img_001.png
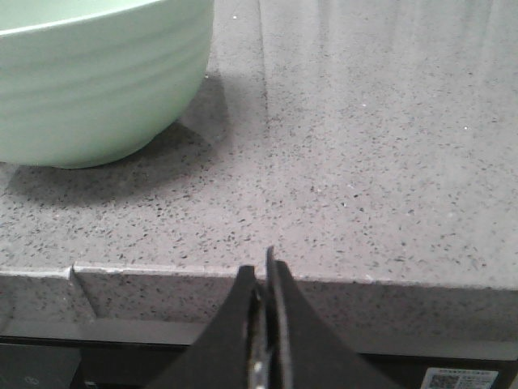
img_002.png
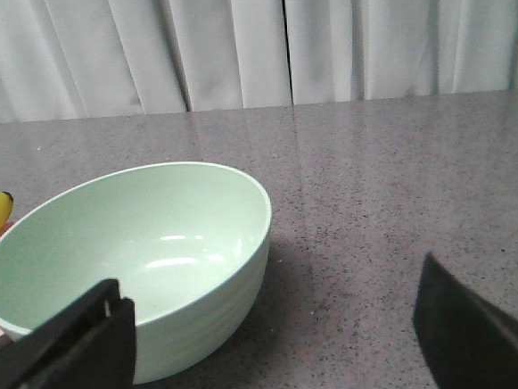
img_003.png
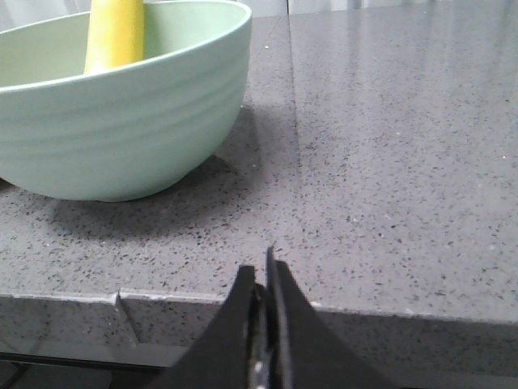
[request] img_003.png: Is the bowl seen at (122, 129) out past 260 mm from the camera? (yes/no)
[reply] No.
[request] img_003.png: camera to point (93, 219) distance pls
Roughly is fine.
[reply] 250 mm.
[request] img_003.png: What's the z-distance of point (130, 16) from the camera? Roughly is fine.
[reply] 294 mm.
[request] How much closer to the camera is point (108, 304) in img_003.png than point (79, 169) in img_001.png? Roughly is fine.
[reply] 61 mm.
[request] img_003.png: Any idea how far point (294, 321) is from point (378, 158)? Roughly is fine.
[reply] 210 mm.
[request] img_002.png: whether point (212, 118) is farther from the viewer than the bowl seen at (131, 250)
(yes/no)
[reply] Yes.
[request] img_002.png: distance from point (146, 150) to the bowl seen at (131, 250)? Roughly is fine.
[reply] 314 mm.
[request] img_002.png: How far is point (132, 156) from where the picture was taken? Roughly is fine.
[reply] 670 mm.
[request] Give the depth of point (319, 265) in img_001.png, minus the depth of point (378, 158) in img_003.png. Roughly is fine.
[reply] -96 mm.
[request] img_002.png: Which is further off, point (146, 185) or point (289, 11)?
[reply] Point (289, 11).
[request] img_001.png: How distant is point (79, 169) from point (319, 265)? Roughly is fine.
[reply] 167 mm.
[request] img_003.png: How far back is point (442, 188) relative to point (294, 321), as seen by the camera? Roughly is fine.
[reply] 155 mm.
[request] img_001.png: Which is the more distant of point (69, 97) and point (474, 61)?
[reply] Point (474, 61).
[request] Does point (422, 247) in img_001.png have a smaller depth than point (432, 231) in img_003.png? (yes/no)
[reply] Yes.
